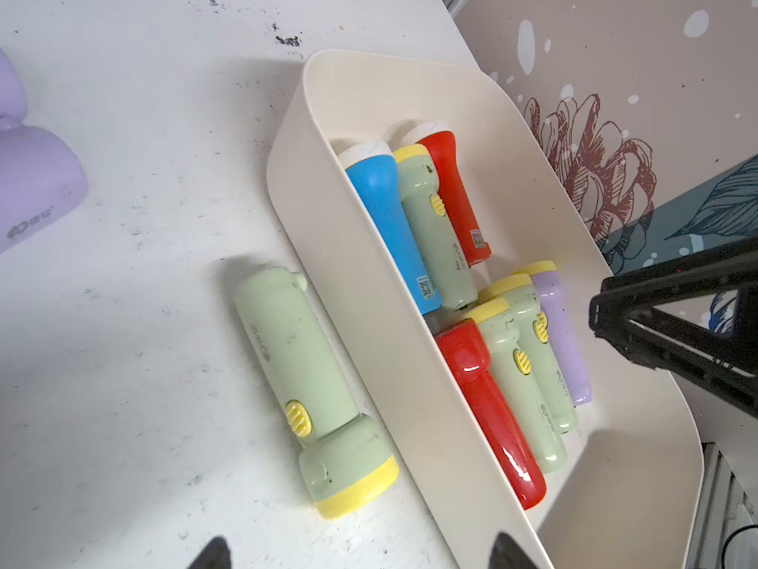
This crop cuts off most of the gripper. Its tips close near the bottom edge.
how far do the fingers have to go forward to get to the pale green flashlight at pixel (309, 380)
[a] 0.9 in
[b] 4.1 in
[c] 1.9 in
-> [b]
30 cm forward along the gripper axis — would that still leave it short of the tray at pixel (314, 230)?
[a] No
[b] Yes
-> [a]
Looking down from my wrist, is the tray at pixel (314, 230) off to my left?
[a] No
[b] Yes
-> [b]
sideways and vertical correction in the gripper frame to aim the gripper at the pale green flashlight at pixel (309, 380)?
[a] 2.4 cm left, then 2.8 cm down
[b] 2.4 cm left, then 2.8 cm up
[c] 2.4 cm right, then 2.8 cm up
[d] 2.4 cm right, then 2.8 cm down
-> [a]
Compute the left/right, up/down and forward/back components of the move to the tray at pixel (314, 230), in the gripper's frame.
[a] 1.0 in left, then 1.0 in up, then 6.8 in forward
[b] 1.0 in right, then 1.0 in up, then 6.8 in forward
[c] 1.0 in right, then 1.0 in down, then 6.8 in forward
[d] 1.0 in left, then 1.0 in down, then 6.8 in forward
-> [a]
